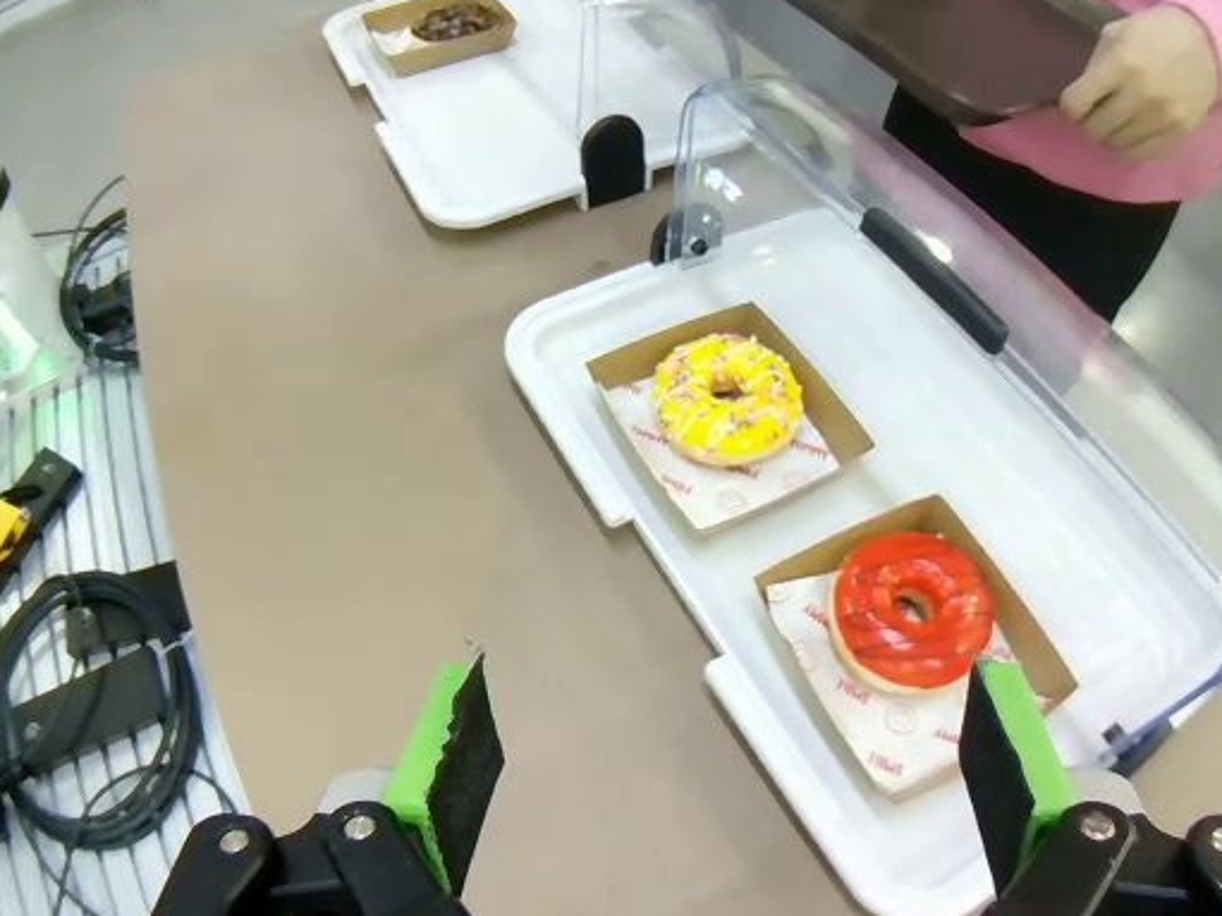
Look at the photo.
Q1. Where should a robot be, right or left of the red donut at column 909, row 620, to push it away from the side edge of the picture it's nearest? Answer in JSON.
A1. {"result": "right"}

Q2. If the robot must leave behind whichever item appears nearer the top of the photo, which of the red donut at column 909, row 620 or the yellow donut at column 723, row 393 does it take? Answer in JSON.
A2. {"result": "the red donut"}

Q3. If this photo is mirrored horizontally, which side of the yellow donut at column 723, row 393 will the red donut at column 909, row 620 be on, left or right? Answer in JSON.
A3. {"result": "left"}

